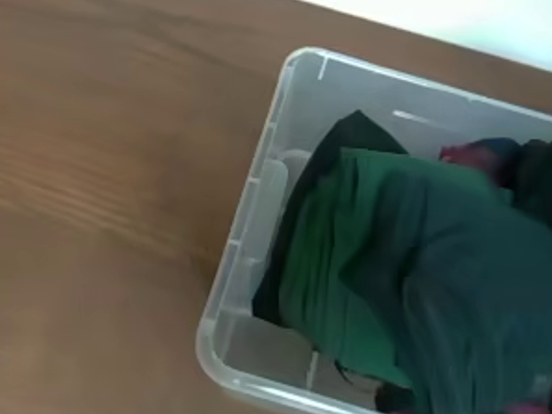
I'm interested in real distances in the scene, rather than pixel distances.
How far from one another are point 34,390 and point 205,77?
1.134 ft

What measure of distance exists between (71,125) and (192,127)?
0.391 ft

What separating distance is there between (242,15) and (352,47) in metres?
0.13

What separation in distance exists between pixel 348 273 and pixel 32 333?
0.873 ft

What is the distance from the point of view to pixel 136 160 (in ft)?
1.89

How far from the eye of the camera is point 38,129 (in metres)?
0.58

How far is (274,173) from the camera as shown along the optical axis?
472 mm

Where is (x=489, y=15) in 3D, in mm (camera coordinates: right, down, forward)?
(238, -214, 667)

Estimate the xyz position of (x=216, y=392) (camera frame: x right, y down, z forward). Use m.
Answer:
(-0.048, 0.148, 0.492)

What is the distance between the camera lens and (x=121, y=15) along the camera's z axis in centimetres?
65.8

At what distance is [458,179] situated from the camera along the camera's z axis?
1.426ft

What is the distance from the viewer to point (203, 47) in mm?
654

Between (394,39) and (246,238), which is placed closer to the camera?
(246,238)

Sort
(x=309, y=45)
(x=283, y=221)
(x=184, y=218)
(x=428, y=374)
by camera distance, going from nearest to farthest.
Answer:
(x=428, y=374) → (x=283, y=221) → (x=184, y=218) → (x=309, y=45)

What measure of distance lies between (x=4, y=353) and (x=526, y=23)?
2.030 feet

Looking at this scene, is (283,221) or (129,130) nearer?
(283,221)

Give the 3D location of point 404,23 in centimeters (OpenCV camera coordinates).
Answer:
(15.1, -21.8, 70.4)

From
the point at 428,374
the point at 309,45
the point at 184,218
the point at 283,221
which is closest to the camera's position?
the point at 428,374

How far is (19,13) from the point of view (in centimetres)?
63.7

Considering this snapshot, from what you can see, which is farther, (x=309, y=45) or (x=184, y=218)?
(x=309, y=45)

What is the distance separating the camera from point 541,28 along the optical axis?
2.187 feet

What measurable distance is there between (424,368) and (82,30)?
1.618 feet

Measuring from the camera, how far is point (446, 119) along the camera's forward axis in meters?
0.52
